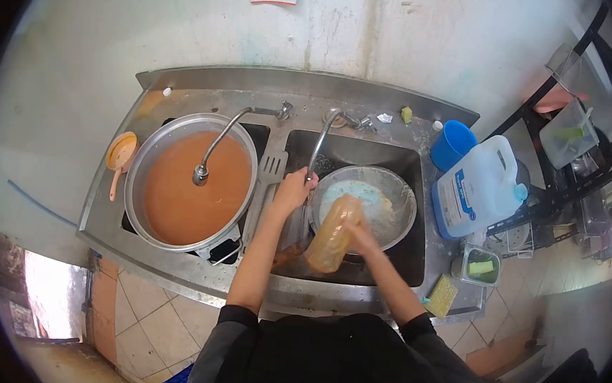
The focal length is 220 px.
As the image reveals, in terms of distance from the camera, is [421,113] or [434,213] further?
[421,113]

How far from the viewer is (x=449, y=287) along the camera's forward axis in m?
0.49

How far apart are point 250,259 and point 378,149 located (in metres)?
0.56

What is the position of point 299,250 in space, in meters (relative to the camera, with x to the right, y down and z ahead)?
(-0.018, 0.171, 0.623)

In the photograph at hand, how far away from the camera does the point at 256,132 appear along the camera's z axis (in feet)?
2.28

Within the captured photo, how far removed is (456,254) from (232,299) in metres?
0.62

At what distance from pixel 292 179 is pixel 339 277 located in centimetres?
55.1

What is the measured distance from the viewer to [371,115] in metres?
0.73

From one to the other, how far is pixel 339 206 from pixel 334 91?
447 mm

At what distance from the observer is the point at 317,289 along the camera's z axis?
1.695 ft

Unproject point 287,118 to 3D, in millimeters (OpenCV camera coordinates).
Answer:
(-65, -247, 722)

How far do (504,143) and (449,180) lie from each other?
19.7 centimetres

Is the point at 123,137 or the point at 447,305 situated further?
the point at 123,137

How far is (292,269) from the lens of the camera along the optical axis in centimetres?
78.4

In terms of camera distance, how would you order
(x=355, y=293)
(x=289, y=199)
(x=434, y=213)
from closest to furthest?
(x=289, y=199), (x=355, y=293), (x=434, y=213)

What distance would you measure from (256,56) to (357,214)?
609 millimetres

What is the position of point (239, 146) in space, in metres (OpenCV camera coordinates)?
(-0.243, -0.160, 0.765)

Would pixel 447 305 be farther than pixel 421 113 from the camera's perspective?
No

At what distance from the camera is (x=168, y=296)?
116.8 centimetres

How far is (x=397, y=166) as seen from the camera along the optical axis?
0.76 m

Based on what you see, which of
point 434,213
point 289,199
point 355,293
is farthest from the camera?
point 434,213

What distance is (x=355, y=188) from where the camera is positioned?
872 millimetres

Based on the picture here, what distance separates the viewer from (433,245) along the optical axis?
55.9 centimetres
